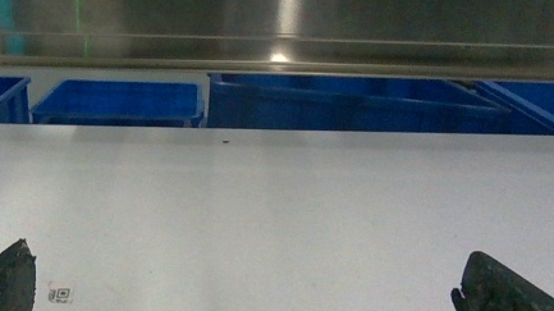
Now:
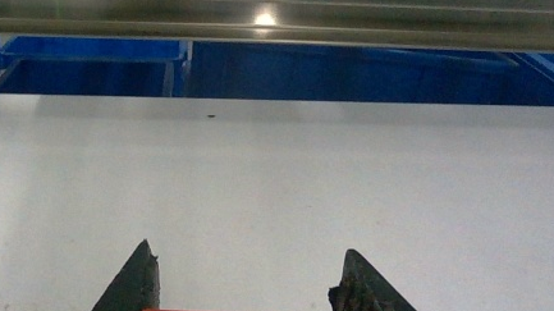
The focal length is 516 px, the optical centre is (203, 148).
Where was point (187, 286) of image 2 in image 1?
[206, 270]
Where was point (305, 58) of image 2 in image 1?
[311, 105]
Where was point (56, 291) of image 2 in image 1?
[93, 271]
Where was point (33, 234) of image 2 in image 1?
[72, 229]
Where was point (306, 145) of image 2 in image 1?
[310, 164]
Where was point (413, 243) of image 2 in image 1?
[405, 241]
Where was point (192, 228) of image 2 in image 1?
[209, 226]
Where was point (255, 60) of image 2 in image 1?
[265, 107]
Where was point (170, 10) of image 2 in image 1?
[191, 46]
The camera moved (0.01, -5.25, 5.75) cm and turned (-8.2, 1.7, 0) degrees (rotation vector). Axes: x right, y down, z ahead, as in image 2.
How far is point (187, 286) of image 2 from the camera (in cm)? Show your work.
Match in image 1: (206, 270)
Lens distortion: small
Without the rotation = (206, 270) rotated by (8.2, -1.7, 0) degrees = (191, 194)
Disparity in y = 194 - 286 = -92 px
Pixels from centre = 194 - 148 = 46 px
Depth = (focal length × move down - pixels from centre × move ahead) / disparity = (516 × (-5.25) - 46 × 5.75) / (-92) = (-2709 - 264.5) / (-92) = -2973.5 / (-92) = 32.3 cm
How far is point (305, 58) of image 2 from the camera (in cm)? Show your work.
Match in image 1: (311, 105)
Lens distortion: small
Without the rotation = (311, 105) rotated by (8.2, -1.7, 0) degrees = (297, 30)
Disparity in y = 30 - 58 = -28 px
Pixels from centre = 30 - 148 = -118 px
Depth = (focal length × move down - pixels from centre × move ahead) / disparity = (516 × (-5.25) - (-118) × 5.75) / (-28) = (-2709 - (-678.5)) / (-28) = -2030.5 / (-28) = 72.5 cm
